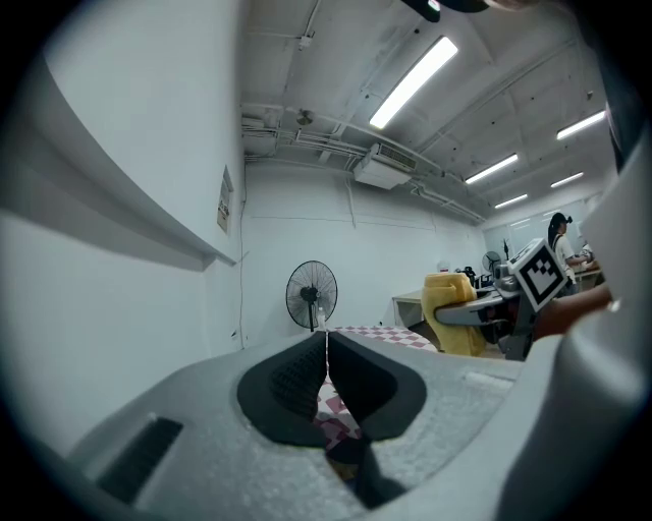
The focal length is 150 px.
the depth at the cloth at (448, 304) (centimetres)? Approx. 18.8cm
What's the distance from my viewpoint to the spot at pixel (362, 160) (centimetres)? Approx. 231.0cm
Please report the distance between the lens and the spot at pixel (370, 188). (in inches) Approx. 112.8in
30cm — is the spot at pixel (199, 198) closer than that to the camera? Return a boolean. False
